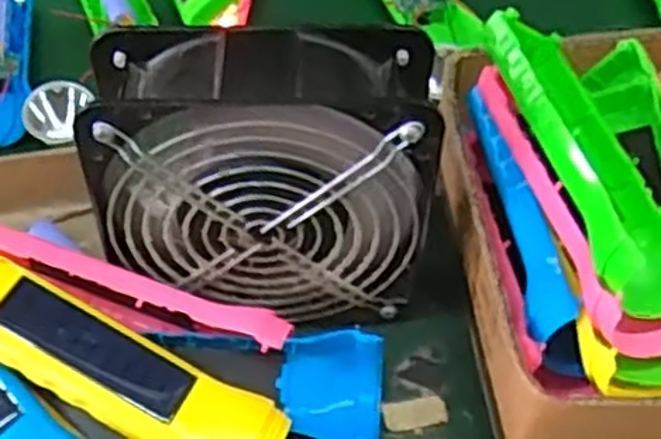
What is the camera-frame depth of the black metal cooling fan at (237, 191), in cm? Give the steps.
Edge pixels: (75, 144), (441, 144)
True span across the view ≈ 16.9 cm
Span in the image = 441 - 75 = 366 px
Focal length ≈ 890 px
Depth = focal length * true span / span in the image = 890 * 16.9 / 366 = 41.1 cm
